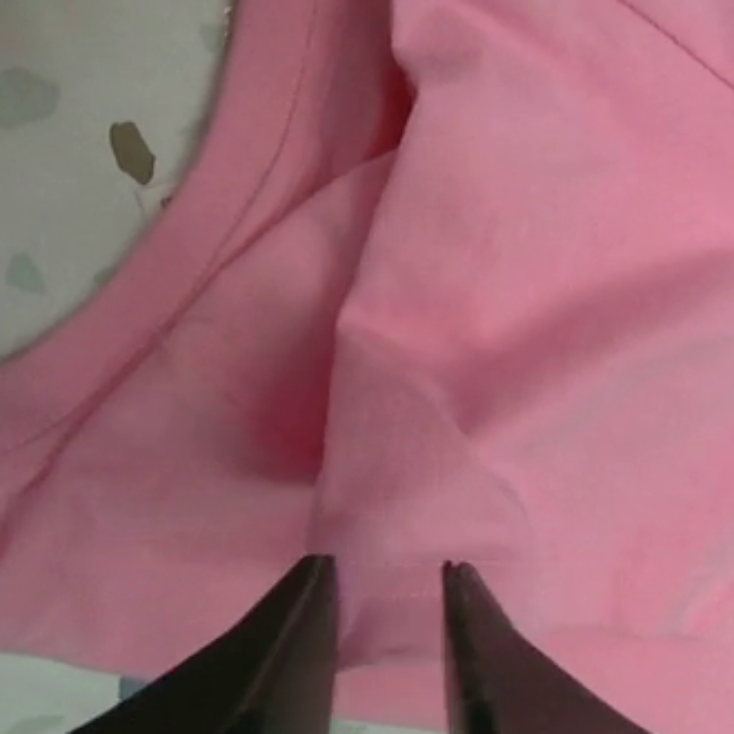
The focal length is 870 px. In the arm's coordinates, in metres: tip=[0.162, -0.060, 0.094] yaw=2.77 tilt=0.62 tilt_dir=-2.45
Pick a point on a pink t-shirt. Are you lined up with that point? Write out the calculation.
Pink t-shirt: pixel (643, 292)
Going straight down, the gripper lands at: (335, 497)
Error right in the picture ≈ 0.089 m
Error up in the picture ≈ 0.036 m
Picture right, in the arm's axes = (cos(yaw), sin(yaw)) = (cos(2.77), sin(2.77)) = (-0.932, 0.363)
Picture up, in the arm's axes = (-sin(yaw), cos(yaw)) = (-0.363, -0.932)
Move = error right * picture right + error up * picture up = 0.089 * (-0.932, 0.363) + 0.036 * (-0.363, -0.932) = (-0.096, -0.001) m
Target = tip + move = (0.162, -0.060) + (-0.096, -0.001) = (0.066, -0.061) m
Length of the move = sqrt((-0.096)^2 + (-0.001)^2) = 0.096 m
Lined up (within 0.02 m)? 0.096 >= 0.02, so no
